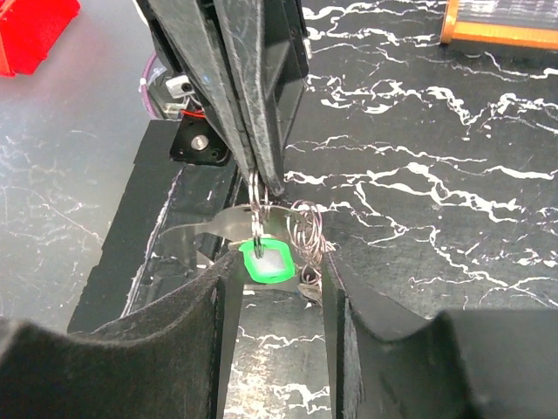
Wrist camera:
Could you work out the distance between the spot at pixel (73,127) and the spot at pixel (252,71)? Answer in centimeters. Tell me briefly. ~42.9 cm
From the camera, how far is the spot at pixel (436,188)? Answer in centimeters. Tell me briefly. Estimated at 37.0 cm.
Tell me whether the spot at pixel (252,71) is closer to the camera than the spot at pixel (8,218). yes
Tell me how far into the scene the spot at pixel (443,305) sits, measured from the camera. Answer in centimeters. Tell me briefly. About 32.1 cm from the camera.
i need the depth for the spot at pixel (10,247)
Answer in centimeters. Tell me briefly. Roughly 42.5 cm.
